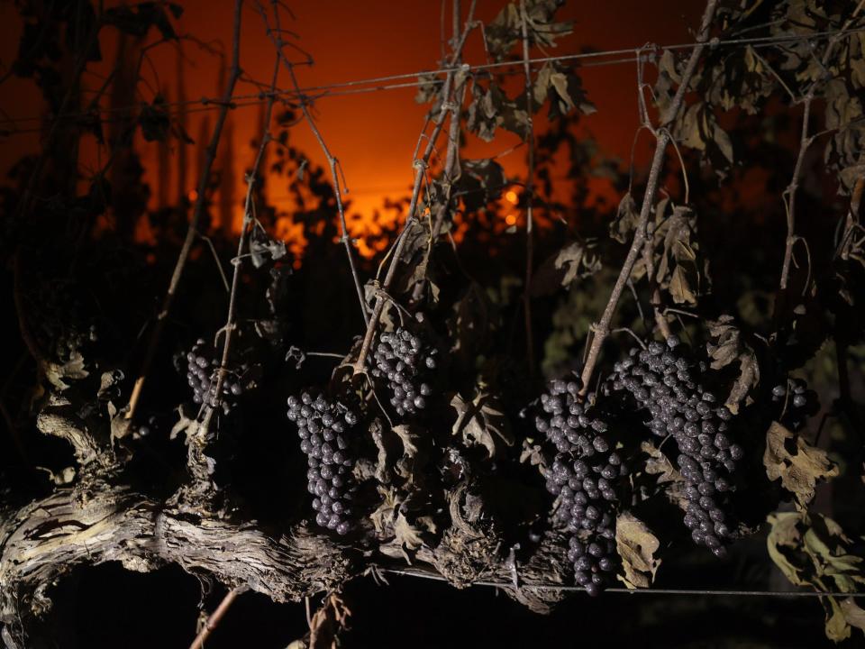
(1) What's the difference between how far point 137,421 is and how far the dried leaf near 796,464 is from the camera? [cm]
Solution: 14.7
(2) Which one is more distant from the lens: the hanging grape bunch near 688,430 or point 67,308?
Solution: point 67,308
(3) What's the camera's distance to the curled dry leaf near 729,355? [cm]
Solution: 74.9
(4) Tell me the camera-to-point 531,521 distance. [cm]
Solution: 82.0
